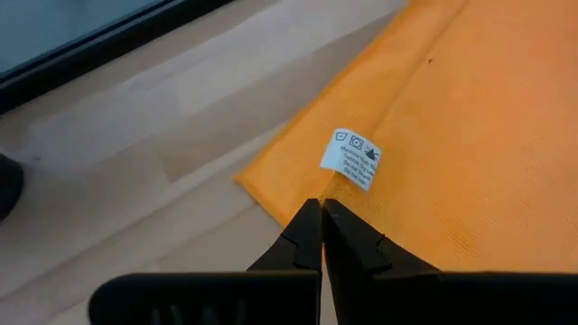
Query: What distance is there between the surface at x=352, y=219 and the surface at x=394, y=149 in inches? Number only.
Result: 4.7
Query: Which has the larger distance to the camera, the surface at x=497, y=265 or the surface at x=352, y=219?
Result: surface at x=497, y=265
Query: does the surface at x=386, y=249 sit closer to the lens than the surface at x=394, y=149 does
Result: yes
